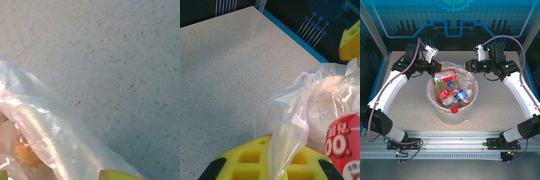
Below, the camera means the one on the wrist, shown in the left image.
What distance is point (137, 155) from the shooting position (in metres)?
0.422

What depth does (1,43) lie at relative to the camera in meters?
0.616

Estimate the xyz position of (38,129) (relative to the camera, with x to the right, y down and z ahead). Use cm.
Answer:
(-2.1, 1.6, 12.5)

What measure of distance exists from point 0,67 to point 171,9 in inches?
15.08

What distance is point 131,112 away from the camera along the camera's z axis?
44.4cm

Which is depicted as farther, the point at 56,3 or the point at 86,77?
the point at 56,3

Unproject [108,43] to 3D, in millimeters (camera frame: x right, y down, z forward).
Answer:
(29, -75, 497)

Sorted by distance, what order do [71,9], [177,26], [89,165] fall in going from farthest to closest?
[71,9] → [177,26] → [89,165]

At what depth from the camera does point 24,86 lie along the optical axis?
0.136 meters

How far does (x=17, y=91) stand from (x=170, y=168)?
0.310 meters

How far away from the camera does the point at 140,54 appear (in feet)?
1.529

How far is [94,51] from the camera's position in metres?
0.505

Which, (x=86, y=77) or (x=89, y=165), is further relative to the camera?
(x=86, y=77)

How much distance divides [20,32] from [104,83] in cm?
22.6

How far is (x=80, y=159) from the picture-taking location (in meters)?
0.116

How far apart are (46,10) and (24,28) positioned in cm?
5.5

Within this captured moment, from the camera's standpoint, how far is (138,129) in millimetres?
432

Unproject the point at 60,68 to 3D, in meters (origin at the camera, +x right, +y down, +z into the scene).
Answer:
(-0.051, -0.037, 0.526)

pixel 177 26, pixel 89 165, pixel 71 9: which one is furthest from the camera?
pixel 71 9

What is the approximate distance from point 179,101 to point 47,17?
0.957 feet

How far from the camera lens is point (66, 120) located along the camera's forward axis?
0.126 m

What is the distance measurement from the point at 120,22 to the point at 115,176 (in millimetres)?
437

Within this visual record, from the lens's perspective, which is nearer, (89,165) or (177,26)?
(89,165)
